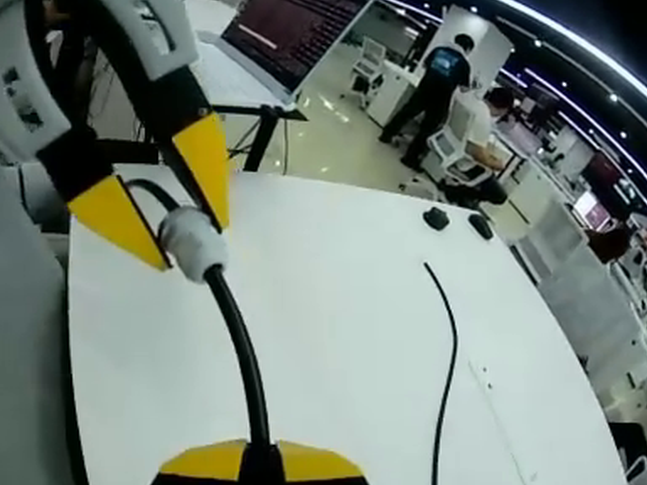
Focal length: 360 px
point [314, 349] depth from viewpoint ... 42 cm.
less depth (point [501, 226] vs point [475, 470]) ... Point [475, 470].
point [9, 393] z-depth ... 18 cm.
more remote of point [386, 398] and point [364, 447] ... Point [386, 398].
